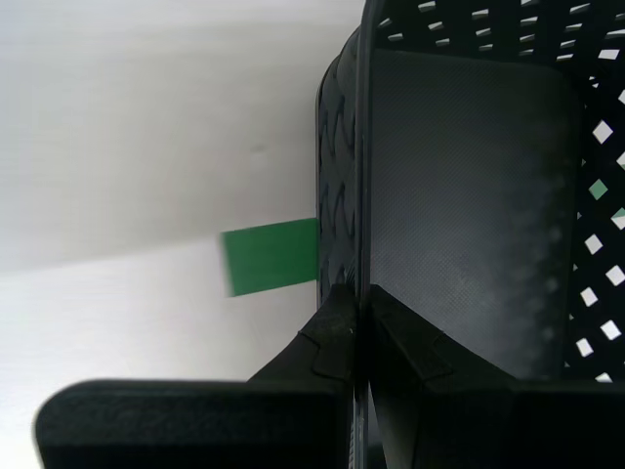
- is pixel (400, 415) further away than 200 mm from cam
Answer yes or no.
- no
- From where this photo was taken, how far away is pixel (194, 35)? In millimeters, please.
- around 139 mm
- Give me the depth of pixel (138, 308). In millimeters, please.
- around 145 mm
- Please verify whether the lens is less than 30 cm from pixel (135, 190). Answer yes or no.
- yes
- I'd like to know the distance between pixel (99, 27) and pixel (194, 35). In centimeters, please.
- around 3.2 cm
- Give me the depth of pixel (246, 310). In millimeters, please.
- around 157 mm
